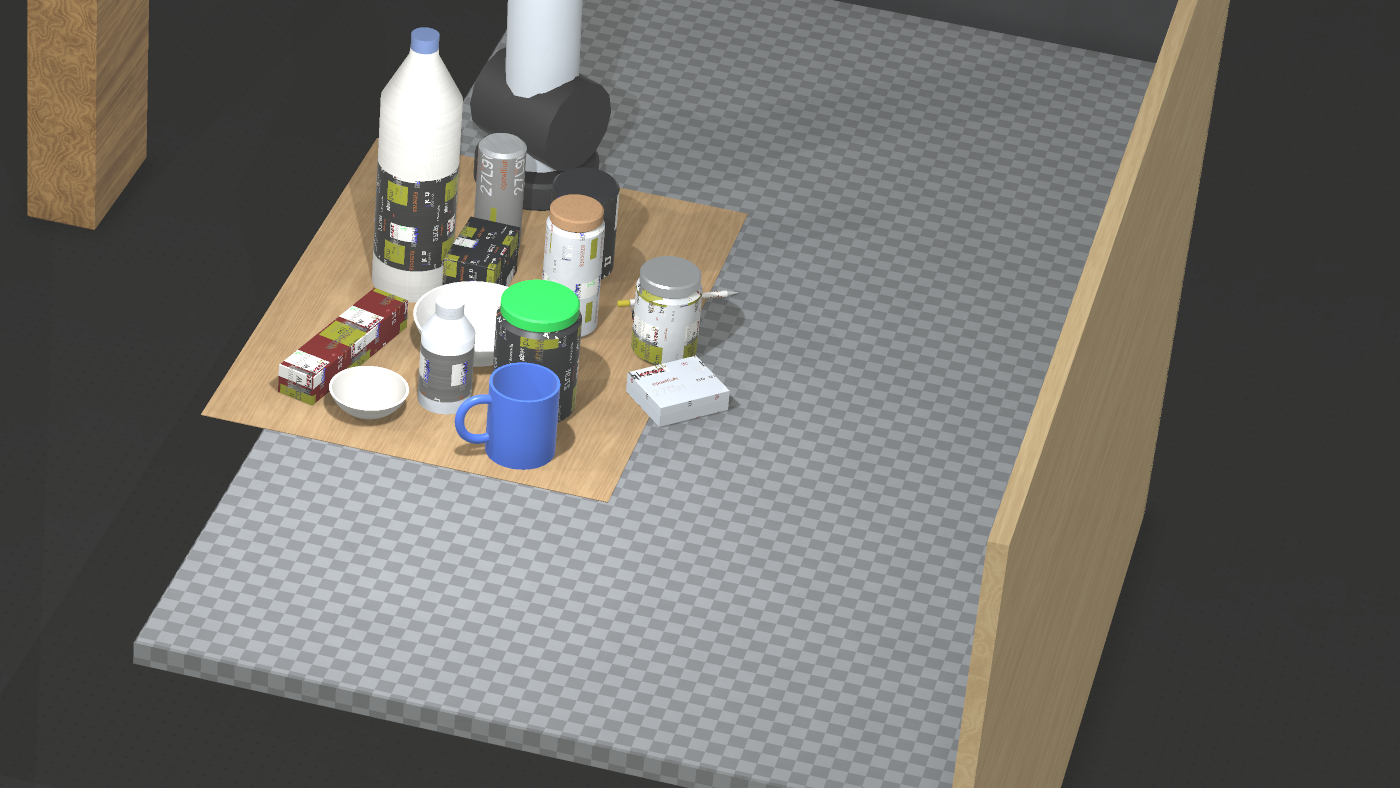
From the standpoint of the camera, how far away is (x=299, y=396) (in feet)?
15.854

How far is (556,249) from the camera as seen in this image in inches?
193.41

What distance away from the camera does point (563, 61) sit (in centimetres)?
511.6

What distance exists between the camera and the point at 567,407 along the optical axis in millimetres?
4832

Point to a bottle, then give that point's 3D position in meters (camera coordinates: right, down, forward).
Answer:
(446,357), at (-0.265, -0.038, 4.797)

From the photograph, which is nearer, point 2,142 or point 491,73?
point 491,73

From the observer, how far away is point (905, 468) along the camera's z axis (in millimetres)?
4825

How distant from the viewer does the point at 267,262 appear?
6289mm

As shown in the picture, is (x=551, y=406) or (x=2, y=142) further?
(x=2, y=142)

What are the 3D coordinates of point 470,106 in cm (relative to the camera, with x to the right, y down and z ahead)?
(-25.9, -32.5, 518.8)

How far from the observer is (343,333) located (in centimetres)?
488.3

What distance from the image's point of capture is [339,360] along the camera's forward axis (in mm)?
4850

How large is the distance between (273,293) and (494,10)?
867 mm

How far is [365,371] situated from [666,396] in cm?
31.9

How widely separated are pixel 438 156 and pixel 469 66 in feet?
6.159

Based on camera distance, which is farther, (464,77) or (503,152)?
(464,77)

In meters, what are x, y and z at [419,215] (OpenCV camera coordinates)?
(-0.302, -0.192, 4.949)

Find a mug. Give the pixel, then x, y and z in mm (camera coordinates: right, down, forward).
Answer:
(517, 416), at (-188, 23, 4727)

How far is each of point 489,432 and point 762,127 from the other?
0.772 meters
